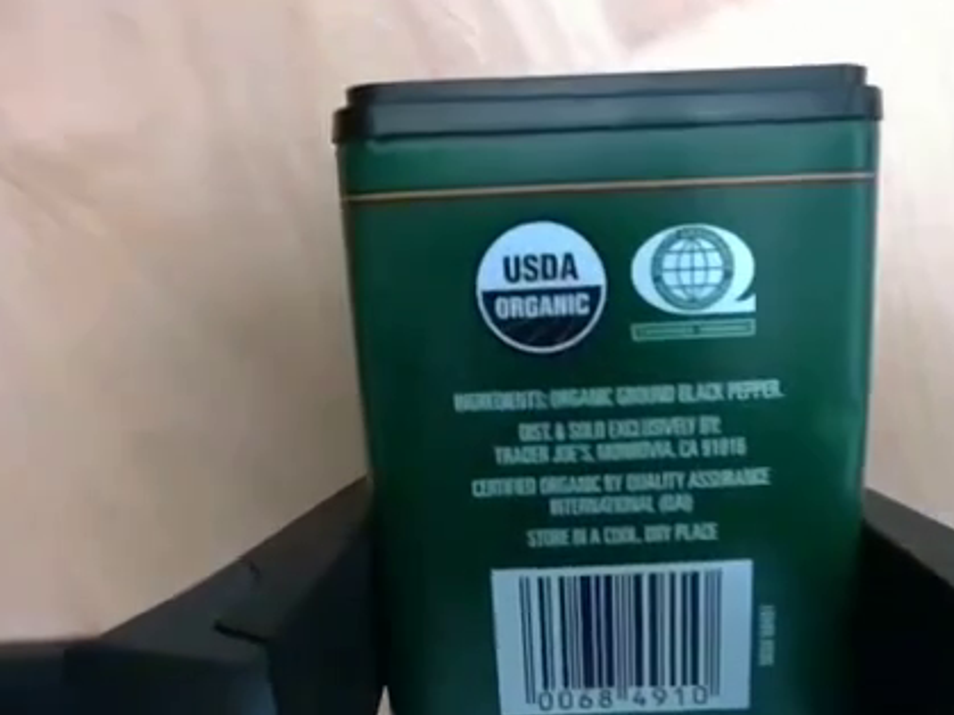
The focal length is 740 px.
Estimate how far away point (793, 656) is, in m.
0.081
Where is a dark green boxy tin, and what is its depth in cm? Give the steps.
Position in the image: (611, 226)
Edge pixels: (367, 425), (865, 418)
Apparent size = √((865 - 367)² + (425 - 418)²) = 498 px
True size ≈ 5.3 cm
Distance = focal length · true size / apparent size = 740 · 5.3 / 498 = 7.9 cm
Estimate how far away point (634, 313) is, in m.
0.075
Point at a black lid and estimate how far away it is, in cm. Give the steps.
Position in the image: (752, 94)
Edge pixels: (334, 114), (878, 90)
Apparent size = √((878 - 334)² + (114 - 90)²) = 545 px
True size ≈ 5.4 cm
Distance = focal length · true size / apparent size = 740 · 5.4 / 545 = 7.3 cm
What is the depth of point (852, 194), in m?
0.072
